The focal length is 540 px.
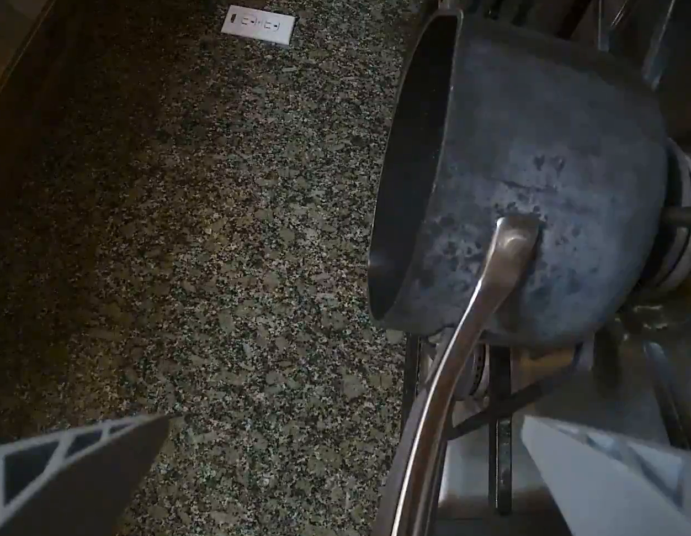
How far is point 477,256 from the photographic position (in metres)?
0.186

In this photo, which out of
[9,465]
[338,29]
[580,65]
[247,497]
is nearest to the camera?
[9,465]

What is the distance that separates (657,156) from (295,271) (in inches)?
20.84

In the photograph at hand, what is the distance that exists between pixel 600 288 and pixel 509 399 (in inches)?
5.83

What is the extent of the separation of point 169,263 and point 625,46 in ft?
1.813

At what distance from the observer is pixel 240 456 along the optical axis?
0.575 m

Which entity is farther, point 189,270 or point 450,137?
point 189,270

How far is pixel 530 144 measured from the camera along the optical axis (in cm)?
18.3

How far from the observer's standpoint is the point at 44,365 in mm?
582

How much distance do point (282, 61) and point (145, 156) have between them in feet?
0.902

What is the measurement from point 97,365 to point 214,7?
62.5cm

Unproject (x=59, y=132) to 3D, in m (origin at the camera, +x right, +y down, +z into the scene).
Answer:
(-0.401, -0.192, 0.720)

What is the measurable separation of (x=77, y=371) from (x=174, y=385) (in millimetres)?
113

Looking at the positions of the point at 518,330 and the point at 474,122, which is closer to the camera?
the point at 474,122

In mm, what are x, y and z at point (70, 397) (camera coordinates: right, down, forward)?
(-307, 144, 573)

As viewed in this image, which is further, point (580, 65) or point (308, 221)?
point (308, 221)

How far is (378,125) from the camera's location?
0.818m

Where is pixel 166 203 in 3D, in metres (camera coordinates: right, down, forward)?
(-0.236, -0.086, 0.700)

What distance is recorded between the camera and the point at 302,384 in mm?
623

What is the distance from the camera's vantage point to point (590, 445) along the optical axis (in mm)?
97

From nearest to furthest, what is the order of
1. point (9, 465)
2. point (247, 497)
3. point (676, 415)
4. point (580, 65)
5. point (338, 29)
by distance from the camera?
point (9, 465)
point (676, 415)
point (580, 65)
point (247, 497)
point (338, 29)

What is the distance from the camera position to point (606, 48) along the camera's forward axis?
0.906 ft

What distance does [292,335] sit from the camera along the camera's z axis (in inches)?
25.47
